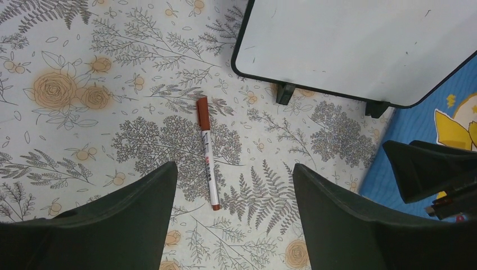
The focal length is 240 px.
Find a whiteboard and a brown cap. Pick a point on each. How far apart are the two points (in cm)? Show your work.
Whiteboard: at (374, 50), depth ≈ 28.8 cm
Brown cap: at (202, 105), depth ≈ 30.1 cm
Difference in the image plane ≈ 21.8 cm
Depth difference = 30.1 − 28.8 = 1.3 cm
Straight-line distance = √(difference in the image plane² + depth difference²) = √(21.8² + 1.3²) = 21.8 cm
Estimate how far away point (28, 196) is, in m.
0.250
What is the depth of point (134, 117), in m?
0.286
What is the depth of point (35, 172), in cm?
25.4
